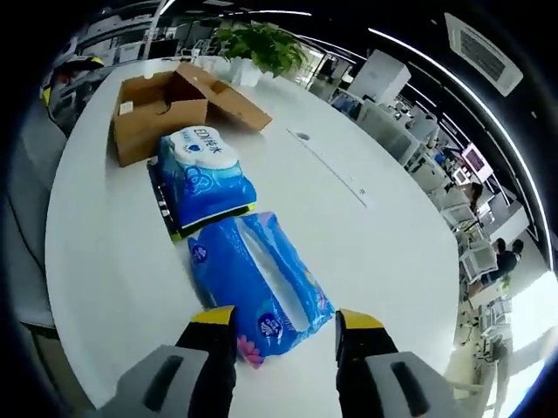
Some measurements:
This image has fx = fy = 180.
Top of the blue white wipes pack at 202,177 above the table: 7 cm
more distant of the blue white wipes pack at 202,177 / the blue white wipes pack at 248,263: the blue white wipes pack at 202,177
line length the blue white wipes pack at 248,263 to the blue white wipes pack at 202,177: 10 cm
